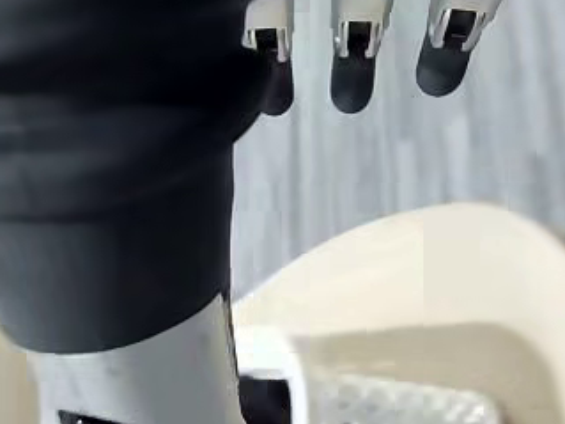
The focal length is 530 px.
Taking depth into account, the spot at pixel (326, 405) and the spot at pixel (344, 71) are 12 cm apart.
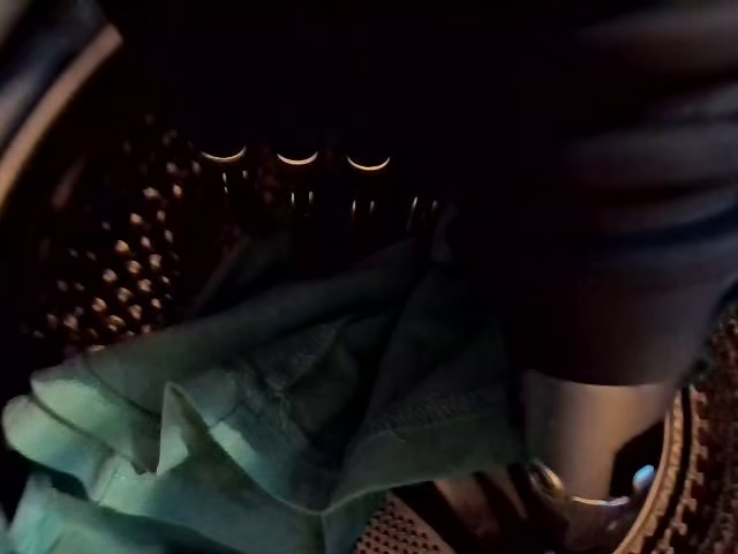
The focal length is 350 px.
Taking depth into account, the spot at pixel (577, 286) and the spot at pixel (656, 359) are 2 cm apart.
